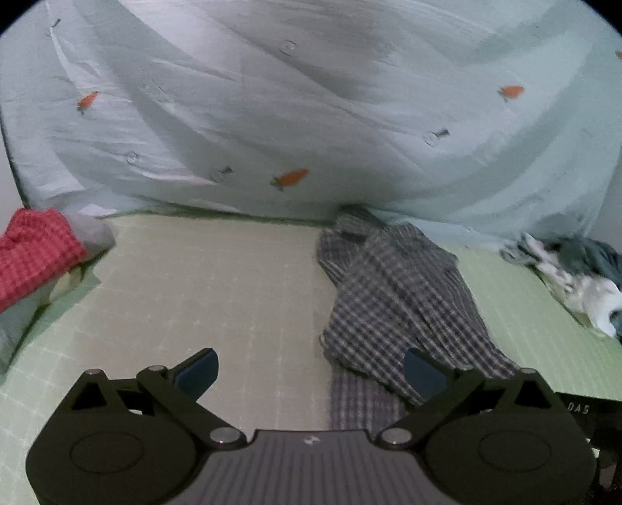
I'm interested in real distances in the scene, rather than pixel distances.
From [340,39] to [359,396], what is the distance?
0.516 m

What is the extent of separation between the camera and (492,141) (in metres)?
0.435

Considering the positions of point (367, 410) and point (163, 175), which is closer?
point (367, 410)

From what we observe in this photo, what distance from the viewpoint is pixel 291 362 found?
339 mm

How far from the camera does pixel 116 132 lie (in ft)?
1.381

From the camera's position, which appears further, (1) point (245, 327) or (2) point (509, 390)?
(1) point (245, 327)

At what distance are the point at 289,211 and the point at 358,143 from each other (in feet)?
0.631

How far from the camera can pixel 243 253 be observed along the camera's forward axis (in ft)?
1.607

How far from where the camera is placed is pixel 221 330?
362mm

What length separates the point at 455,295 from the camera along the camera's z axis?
39.7 centimetres

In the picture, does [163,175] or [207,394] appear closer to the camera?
[207,394]

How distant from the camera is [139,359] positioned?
12.06 inches

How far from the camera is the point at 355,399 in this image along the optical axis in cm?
28.3

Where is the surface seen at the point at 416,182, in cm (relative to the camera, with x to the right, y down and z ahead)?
(20.0, -19.0, 50.6)

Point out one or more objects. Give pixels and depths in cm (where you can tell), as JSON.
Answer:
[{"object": "light blue carrot-print sheet", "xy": [311, 116], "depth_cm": 42.3}, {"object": "red cloth", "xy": [35, 253]}]

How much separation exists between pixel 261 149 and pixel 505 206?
55.6 cm

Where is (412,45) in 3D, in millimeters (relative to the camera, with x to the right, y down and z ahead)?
(167, -396, 342)

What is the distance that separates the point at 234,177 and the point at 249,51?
0.775 ft
